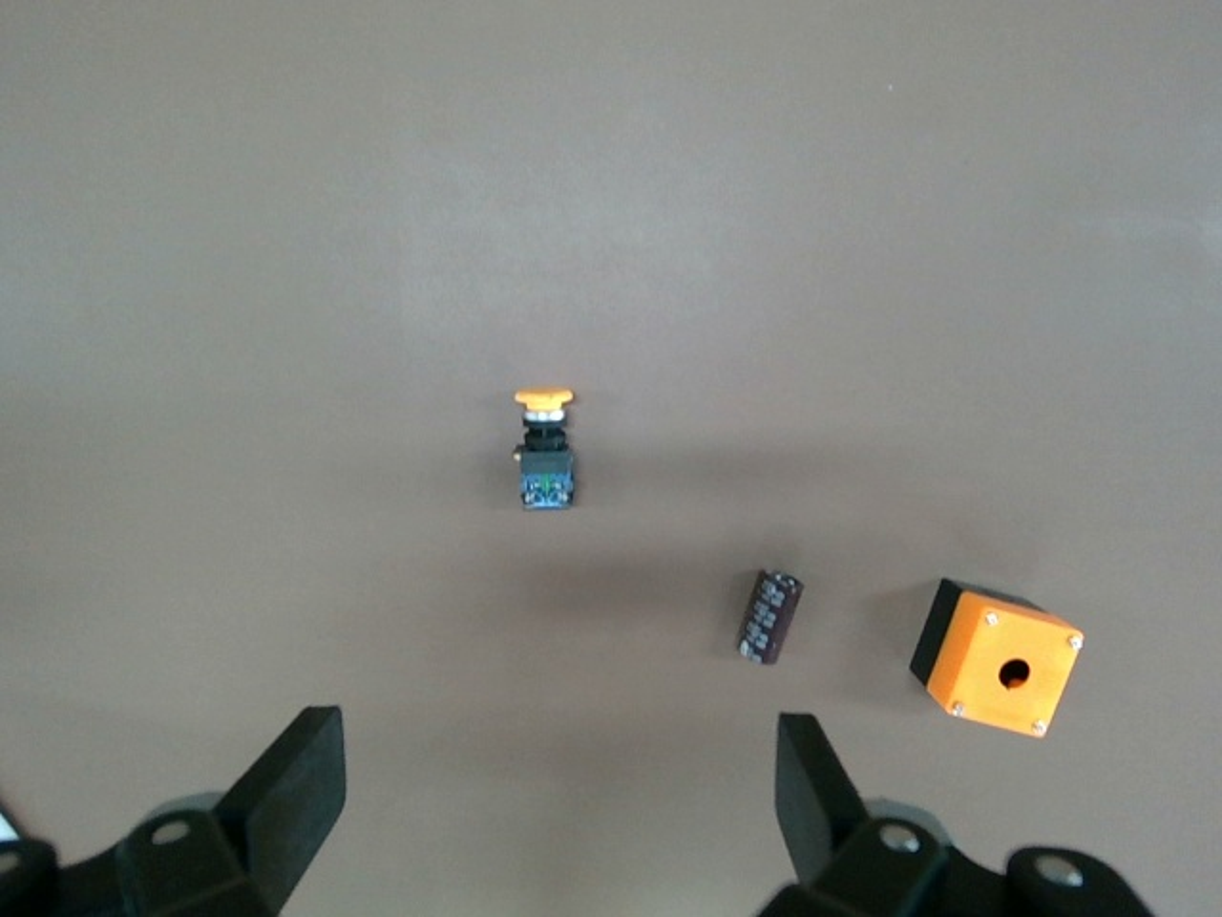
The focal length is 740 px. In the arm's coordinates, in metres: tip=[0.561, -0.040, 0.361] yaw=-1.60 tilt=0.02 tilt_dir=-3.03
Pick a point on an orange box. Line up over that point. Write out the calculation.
Orange box: at (995, 658)
Where the gripper would land: (594, 477)
Gap right in the image ≈ 0.263 m
Gap up in the image ≈ -0.114 m
Image right, in the arm's axes = (cos(yaw), sin(yaw)) = (cos(-1.60), sin(-1.60)) = (-0.029, -1.000)
Image up, in the arm's axes = (-sin(yaw), cos(yaw)) = (1.000, -0.029)
Move = gap right * image right + gap up * image up = 0.263 * (-0.029, -1.000) + (-0.114) * (1.000, -0.029) = (-0.122, -0.260) m
Goal = tip + move = (0.561, -0.040) + (-0.122, -0.260) = (0.439, -0.300) m
Length of the move = sqrt((-0.122)^2 + (-0.260)^2) = 0.287 m
Already lined up (within 0.02 m)? 0.287 >= 0.02, so no
